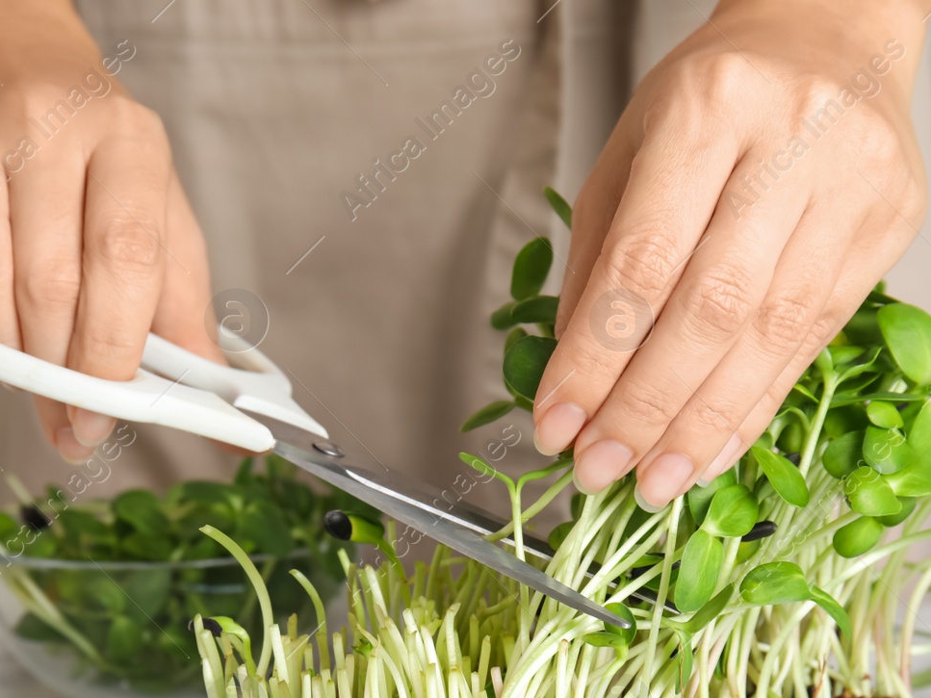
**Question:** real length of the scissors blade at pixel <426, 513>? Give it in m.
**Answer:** 0.104 metres

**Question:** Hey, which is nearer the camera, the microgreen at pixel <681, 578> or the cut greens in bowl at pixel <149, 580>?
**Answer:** the microgreen

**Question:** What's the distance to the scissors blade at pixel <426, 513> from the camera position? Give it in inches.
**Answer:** 19.8 inches

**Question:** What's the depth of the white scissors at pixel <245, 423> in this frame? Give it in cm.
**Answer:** 49.6 centimetres

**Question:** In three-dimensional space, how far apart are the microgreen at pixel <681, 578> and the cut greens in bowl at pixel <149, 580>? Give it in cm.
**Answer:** 19.5 centimetres

